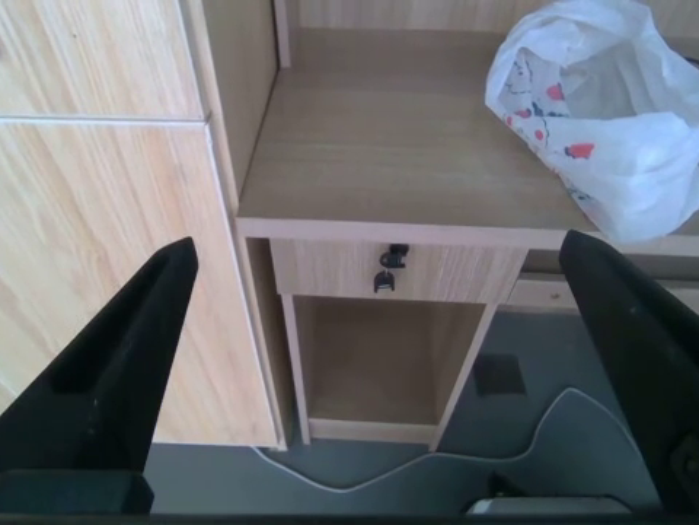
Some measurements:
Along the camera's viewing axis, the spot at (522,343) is 46.1in out.
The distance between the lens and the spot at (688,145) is 17.6in.
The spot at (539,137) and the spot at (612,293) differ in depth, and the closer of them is the spot at (612,293).
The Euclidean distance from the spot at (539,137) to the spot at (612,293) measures 17.3in.
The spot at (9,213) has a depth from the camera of 19.2in.
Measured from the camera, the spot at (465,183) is 21.3in away.
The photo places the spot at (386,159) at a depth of 22.2in.
